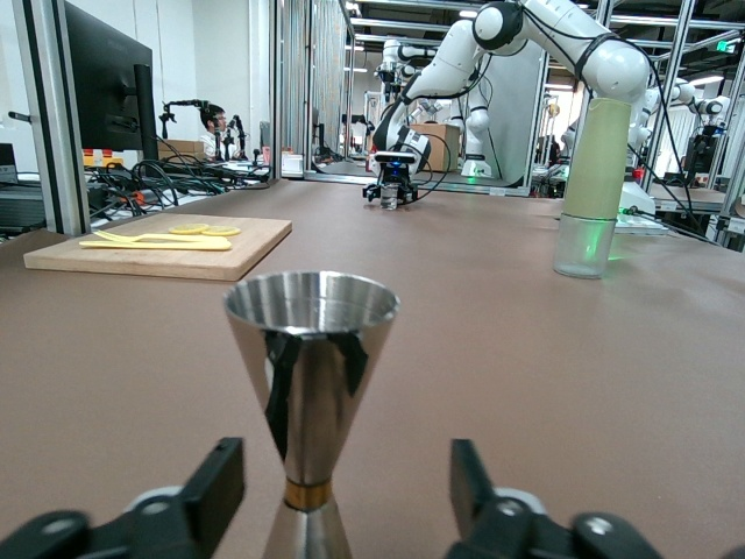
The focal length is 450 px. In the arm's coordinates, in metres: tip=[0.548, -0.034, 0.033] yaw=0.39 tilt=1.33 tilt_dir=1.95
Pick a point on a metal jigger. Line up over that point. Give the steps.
Metal jigger: at (309, 358)
Going straight down, the gripper lands at: (345, 555)
Offset right in the picture ≈ -0.008 m
Offset up in the picture ≈ -0.041 m (as if seen from straight overhead; perspective puts the point's pixel above the landing spot)
Picture right, in the arm's axes = (cos(yaw), sin(yaw)) = (cos(0.39), sin(0.39)) = (0.925, 0.380)
Picture up, in the arm's axes = (-sin(yaw), cos(yaw)) = (-0.380, 0.925)
Move = offset right · picture right + offset up · picture up = -0.008 · (0.925, 0.380) + (-0.041) · (-0.380, 0.925) = (0.008, -0.041) m
New position = tip + move = (0.548, -0.034) + (0.008, -0.041) = (0.556, -0.075) m
Distance to move = √(0.008² + (-0.041)²) = 0.042 m
Lined up before the move (within 0.02 m)? 0.042 ≥ 0.02, so no
